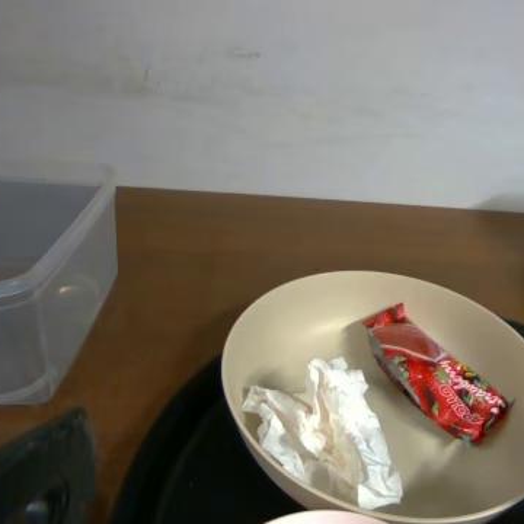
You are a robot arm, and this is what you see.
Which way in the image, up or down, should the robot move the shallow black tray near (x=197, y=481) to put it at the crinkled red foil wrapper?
up
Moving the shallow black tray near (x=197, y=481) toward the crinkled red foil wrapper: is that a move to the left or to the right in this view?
right
